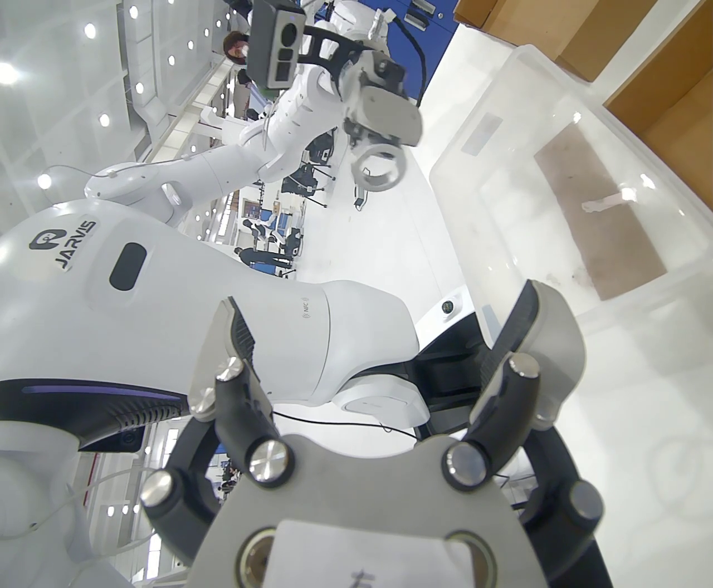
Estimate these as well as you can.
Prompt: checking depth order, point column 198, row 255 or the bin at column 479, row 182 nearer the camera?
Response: point column 198, row 255

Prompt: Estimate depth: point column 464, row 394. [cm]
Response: about 83.6 cm

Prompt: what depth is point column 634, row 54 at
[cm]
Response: about 26.1 cm

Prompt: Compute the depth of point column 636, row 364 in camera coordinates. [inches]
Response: about 9.6 in

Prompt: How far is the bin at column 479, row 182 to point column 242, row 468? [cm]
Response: about 48.7 cm

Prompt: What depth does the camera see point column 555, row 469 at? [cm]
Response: about 6.4 cm

